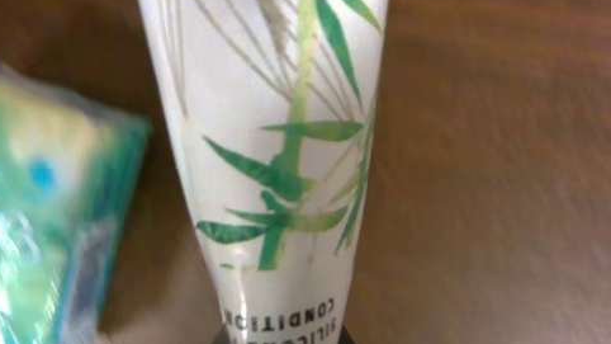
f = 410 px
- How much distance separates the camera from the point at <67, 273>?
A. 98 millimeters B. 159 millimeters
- A
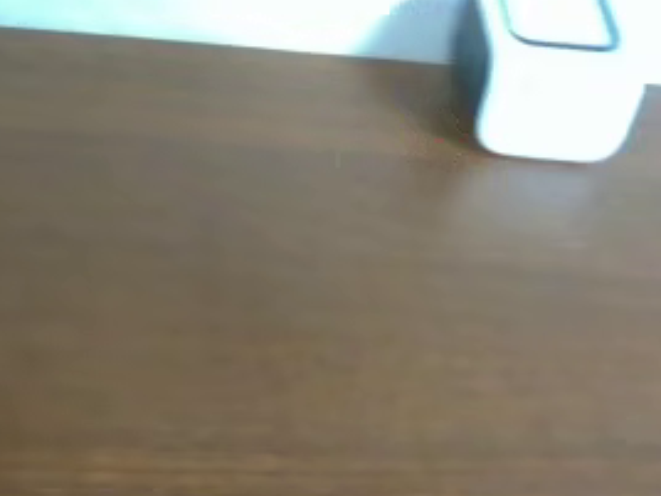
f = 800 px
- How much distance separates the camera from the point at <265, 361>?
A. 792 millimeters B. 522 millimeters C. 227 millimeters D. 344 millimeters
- D
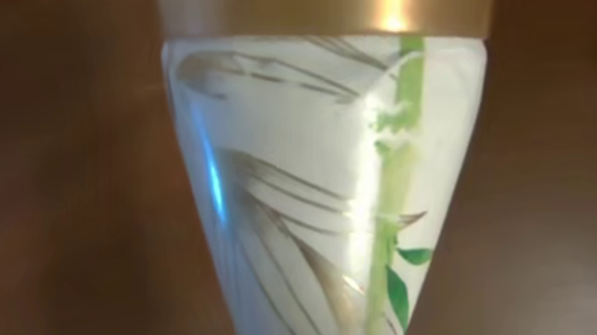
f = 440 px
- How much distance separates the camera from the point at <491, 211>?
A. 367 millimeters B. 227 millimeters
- B
